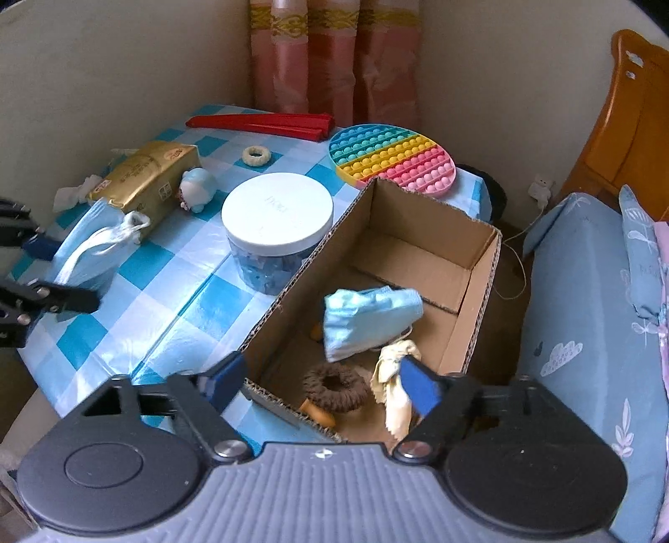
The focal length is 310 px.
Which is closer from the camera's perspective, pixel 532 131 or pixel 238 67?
pixel 238 67

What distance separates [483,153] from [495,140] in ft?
0.251

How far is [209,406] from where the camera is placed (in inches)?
2.91

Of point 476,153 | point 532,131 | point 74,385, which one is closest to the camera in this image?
point 74,385

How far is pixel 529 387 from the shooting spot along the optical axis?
0.077 meters

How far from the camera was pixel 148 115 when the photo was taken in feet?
1.454

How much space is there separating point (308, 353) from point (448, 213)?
18.3 cm

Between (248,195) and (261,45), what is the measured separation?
541mm

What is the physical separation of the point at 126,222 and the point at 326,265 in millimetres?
166

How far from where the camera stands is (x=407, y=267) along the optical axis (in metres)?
0.309

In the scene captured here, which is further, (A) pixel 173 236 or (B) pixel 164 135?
(B) pixel 164 135

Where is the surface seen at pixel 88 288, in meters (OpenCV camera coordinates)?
(-0.149, 0.001, 0.155)

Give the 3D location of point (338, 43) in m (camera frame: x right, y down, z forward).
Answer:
(0.032, -0.513, 0.507)

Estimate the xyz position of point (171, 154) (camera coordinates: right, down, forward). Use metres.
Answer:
(-0.192, -0.167, 0.333)

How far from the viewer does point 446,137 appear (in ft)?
3.325

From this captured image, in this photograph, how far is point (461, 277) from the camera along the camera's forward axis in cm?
30.4

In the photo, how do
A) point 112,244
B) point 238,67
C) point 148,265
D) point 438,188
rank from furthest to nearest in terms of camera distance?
point 238,67
point 438,188
point 148,265
point 112,244

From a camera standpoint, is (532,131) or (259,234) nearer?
(259,234)

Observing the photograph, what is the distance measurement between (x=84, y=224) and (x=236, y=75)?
0.624 m

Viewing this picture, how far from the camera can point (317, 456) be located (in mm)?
56

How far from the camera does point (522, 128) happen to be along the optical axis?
2.709ft

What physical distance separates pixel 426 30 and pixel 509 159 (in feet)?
1.825

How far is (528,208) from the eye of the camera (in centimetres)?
103.3
